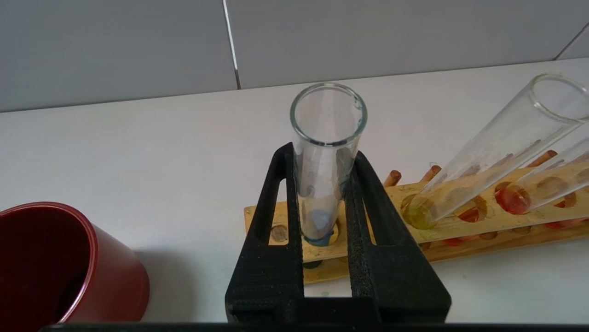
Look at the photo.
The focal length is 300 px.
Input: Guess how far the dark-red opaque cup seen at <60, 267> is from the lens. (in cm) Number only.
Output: 21.1
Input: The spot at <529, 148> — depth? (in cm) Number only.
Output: 9.4
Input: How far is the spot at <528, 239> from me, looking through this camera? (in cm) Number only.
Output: 24.8
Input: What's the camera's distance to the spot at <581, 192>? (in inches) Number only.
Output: 7.3
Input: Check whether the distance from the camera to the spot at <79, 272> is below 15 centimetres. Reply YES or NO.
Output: NO
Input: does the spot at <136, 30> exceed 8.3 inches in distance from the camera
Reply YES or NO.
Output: YES
